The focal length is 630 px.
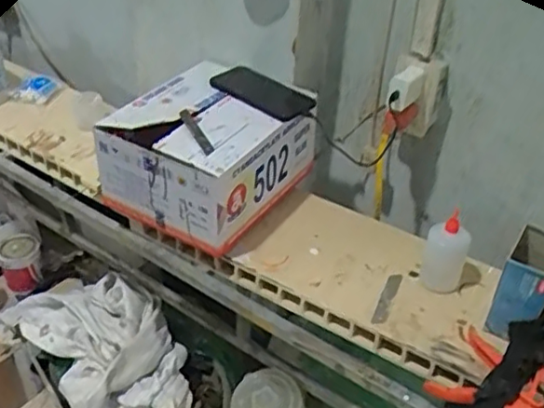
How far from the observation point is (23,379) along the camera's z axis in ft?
4.147

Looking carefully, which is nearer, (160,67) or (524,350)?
(524,350)

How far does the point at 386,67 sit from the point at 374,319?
0.445 m

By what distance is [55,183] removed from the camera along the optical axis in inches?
43.96

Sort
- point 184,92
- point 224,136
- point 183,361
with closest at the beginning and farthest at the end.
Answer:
point 224,136
point 184,92
point 183,361

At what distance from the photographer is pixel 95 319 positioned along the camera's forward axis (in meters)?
1.257

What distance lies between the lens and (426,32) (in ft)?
3.329

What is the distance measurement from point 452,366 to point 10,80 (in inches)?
40.86

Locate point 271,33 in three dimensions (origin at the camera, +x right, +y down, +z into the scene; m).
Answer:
(-0.001, -0.284, 1.056)

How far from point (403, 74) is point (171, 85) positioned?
367 millimetres

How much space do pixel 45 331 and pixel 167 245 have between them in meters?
0.411

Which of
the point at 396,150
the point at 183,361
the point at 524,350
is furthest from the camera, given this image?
the point at 183,361

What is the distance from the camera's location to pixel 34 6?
1.539m

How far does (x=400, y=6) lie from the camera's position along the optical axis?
1027 millimetres

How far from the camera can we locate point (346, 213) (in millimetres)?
1005

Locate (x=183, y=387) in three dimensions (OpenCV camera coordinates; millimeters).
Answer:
(-172, 355, 1214)

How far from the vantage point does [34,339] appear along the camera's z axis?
1.233 meters

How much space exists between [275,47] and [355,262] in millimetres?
384

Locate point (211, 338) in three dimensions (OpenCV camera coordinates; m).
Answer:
(-0.125, 0.280, 1.310)

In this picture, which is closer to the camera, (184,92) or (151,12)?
(184,92)

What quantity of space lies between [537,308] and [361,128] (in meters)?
0.439

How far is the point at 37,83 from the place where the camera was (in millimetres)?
1304
